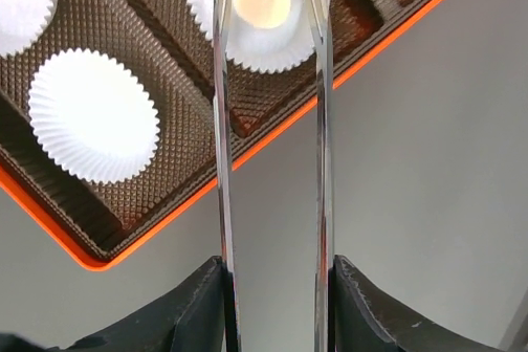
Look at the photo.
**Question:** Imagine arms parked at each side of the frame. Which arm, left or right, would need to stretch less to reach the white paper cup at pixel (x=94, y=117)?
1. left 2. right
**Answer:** 1

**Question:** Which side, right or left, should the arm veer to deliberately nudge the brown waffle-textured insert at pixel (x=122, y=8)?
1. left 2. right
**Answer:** 1

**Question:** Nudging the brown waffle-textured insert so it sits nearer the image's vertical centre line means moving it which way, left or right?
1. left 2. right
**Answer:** 2

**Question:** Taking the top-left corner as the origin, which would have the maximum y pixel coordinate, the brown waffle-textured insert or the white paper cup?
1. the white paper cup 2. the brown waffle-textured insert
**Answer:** 1

